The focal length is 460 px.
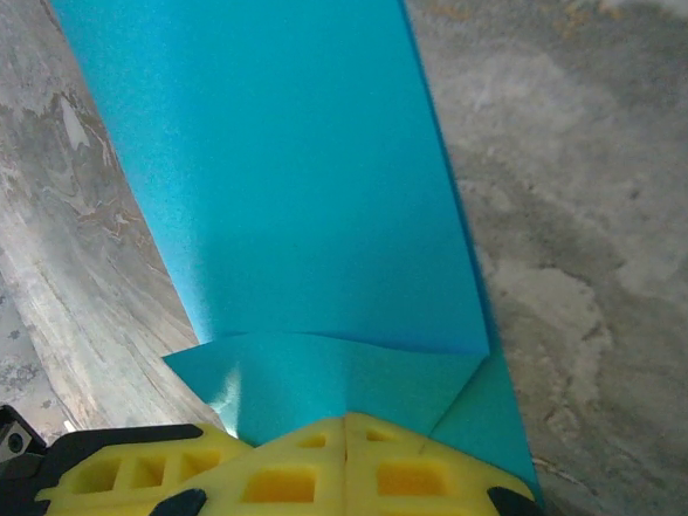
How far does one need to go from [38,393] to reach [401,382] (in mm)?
751

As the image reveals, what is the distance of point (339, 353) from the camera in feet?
0.28

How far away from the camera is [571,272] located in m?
0.05

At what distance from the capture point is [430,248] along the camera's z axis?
0.06 m

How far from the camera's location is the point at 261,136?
8.0cm

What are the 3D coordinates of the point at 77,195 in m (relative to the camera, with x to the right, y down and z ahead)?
(-0.109, -0.025, 0.185)

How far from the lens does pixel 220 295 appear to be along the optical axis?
11.4 centimetres

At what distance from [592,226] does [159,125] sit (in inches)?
3.71

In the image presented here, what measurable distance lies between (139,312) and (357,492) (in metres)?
0.14

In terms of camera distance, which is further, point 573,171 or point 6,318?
point 6,318

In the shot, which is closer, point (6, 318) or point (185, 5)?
point (185, 5)

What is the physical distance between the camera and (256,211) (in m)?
0.09

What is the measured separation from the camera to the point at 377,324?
75 millimetres

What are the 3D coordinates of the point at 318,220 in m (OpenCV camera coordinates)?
(-0.004, -0.006, 0.077)

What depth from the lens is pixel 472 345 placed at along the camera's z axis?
0.06 metres

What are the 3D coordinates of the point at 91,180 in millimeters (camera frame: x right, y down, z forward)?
(-91, -28, 164)

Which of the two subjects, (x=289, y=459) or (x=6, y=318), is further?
(x=6, y=318)

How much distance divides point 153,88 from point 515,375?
0.307 ft

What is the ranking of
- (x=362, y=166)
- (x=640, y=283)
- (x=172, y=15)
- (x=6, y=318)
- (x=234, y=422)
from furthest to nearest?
(x=6, y=318) → (x=234, y=422) → (x=172, y=15) → (x=362, y=166) → (x=640, y=283)

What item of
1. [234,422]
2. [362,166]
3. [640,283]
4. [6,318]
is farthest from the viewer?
[6,318]

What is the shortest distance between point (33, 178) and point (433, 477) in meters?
0.26

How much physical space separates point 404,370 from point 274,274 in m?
0.03

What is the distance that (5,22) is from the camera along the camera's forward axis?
0.567ft
